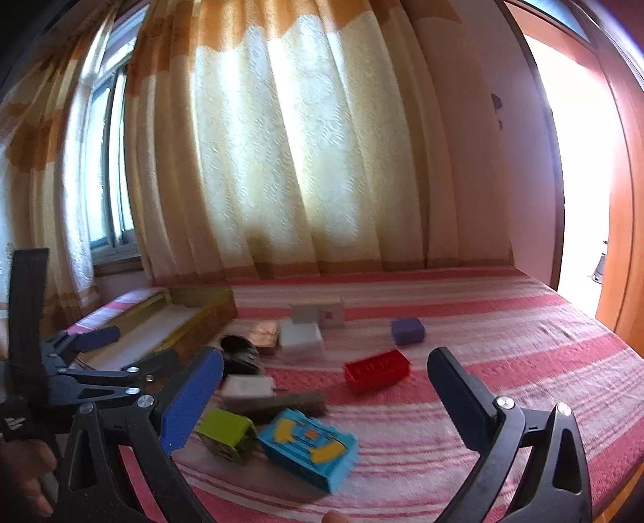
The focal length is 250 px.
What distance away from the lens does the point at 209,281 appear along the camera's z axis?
64.5cm

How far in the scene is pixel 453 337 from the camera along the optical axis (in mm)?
297

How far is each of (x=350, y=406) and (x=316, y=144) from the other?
51.6 centimetres

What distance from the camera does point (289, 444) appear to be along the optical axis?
0.471 feet

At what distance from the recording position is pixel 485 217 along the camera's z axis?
0.50 metres

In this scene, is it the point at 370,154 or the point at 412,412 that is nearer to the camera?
the point at 412,412

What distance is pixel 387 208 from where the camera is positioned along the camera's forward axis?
544 mm

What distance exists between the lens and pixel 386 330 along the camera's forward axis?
34.0 cm

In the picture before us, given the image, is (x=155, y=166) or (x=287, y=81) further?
(x=155, y=166)

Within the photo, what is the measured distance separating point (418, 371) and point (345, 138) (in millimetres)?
467

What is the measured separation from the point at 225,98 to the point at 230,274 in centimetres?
48.9

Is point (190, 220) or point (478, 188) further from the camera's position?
point (190, 220)

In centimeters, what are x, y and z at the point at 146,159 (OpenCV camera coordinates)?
(-52.0, -34.3, 51.8)

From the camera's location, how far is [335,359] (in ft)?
0.95

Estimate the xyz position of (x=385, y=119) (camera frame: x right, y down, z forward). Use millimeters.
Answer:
(135, -354, 461)

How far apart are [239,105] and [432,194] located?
52.5cm

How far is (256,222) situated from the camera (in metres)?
0.60

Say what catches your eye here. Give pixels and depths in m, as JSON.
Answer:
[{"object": "green block", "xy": [228, 437], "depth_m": 0.150}, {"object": "dark bar", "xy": [282, 404], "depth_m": 0.189}, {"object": "red brick", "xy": [376, 370], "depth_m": 0.230}, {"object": "blue block", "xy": [308, 447], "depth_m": 0.142}]
